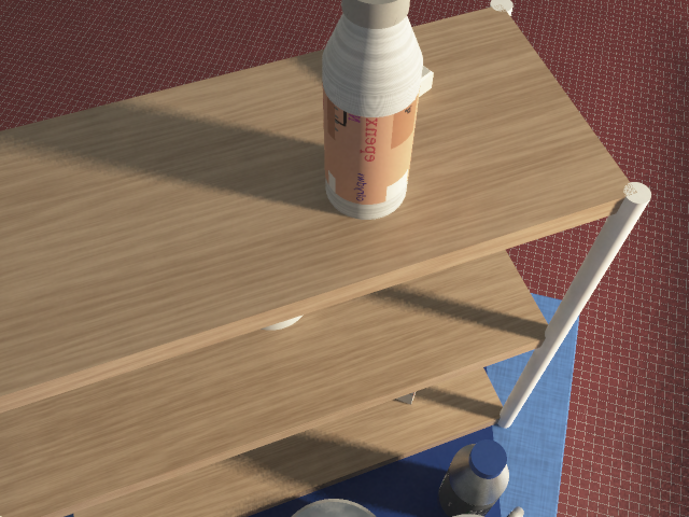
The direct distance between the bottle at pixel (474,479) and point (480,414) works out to 15.1 cm.
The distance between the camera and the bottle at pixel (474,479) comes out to 62.0 cm.
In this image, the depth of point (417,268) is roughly 41.0 cm.
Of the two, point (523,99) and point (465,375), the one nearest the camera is point (523,99).
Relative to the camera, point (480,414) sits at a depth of 76.5 cm.
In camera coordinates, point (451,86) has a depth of 47.6 cm.
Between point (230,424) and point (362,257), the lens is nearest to point (362,257).
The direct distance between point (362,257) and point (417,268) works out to 3.2 cm.
